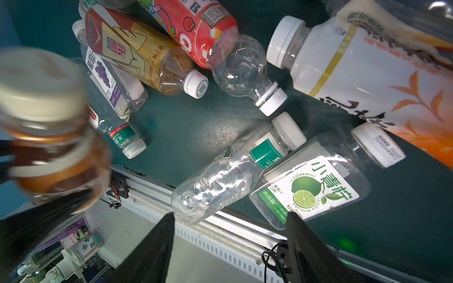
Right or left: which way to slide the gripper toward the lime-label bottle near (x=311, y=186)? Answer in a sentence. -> Aligning the TCP with the lime-label bottle near (x=311, y=186) requires a shift to the right.
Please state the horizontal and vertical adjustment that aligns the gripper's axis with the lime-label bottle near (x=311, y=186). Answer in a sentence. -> The in-plane displacement from the gripper axis to the lime-label bottle near (x=311, y=186) amounts to 9.4 cm right and 3.8 cm down.
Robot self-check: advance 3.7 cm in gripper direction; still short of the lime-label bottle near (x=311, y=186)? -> yes
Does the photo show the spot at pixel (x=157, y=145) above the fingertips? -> Yes.
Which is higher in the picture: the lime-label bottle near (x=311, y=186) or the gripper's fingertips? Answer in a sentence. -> The lime-label bottle near (x=311, y=186) is higher in the picture.
